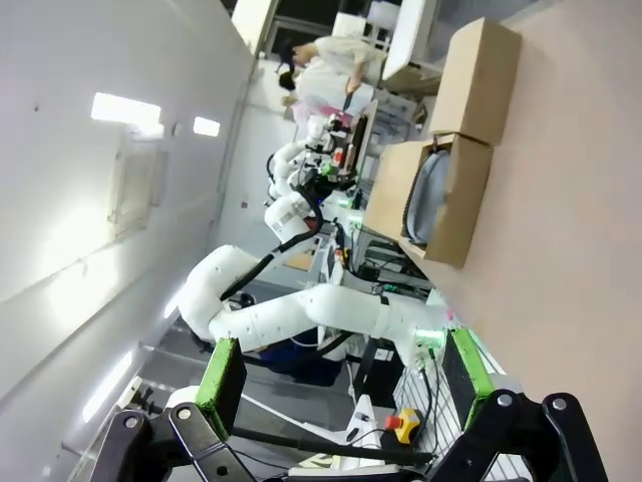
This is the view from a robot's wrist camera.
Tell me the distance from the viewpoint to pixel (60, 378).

2.08 meters

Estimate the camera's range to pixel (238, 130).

5.13 meters

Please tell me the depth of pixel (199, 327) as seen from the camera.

0.92 meters

